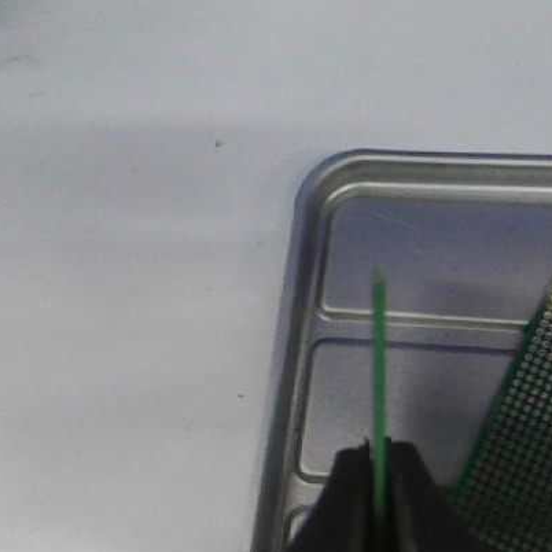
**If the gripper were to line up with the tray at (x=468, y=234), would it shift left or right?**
right

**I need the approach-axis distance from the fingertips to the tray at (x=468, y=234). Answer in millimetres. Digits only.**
91

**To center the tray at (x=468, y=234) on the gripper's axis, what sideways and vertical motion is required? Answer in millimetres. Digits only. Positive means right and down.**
(26, -25)

